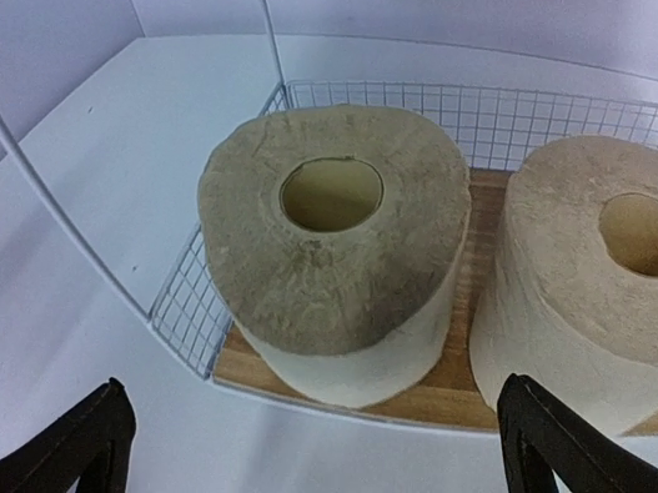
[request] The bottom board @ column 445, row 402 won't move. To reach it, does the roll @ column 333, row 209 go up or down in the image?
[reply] down
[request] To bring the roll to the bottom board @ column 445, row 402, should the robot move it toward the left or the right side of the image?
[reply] right
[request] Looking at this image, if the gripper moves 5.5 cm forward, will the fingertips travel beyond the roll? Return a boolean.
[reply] false
